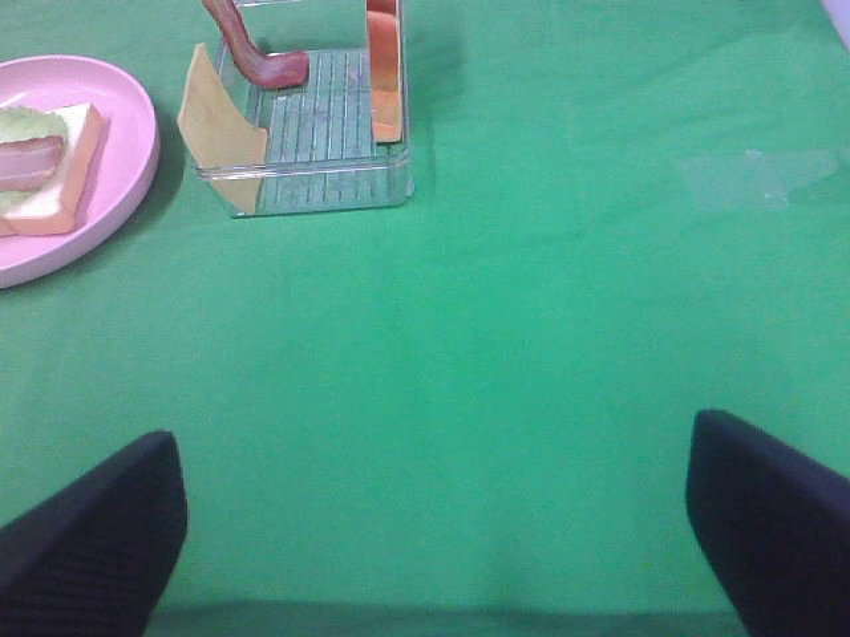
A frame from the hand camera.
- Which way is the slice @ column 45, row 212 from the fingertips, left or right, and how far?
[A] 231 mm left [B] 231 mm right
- [A]
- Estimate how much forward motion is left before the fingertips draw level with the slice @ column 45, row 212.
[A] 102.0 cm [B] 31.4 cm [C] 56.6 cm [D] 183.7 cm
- [B]
